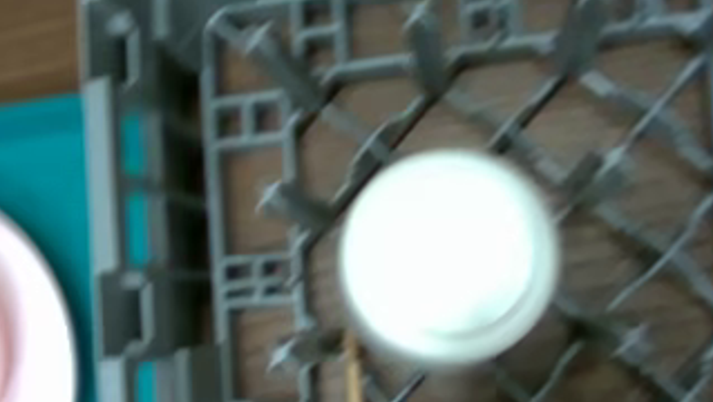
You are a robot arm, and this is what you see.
Prompt: what is distance of the point at column 566, row 284 to the camera
1. 0.30 metres
2. 0.16 metres
Response: 1. 0.30 metres

Prompt: Is it the point at column 709, row 157 or the point at column 472, row 273 that's farther from the camera?
1. the point at column 472, row 273
2. the point at column 709, row 157
Response: 2. the point at column 709, row 157

Prompt: How much is the distance from the point at column 233, row 233 to the point at column 566, row 284?
1. 0.14 metres
2. 0.07 metres
Response: 1. 0.14 metres

Prompt: Estimate depth: the point at column 316, row 135.
1. 0.55 metres
2. 0.33 metres
3. 0.93 metres
Response: 2. 0.33 metres

Prompt: Give me the depth of the point at column 345, row 179.
1. 0.55 metres
2. 0.32 metres
3. 0.11 metres
4. 0.18 metres
Response: 2. 0.32 metres

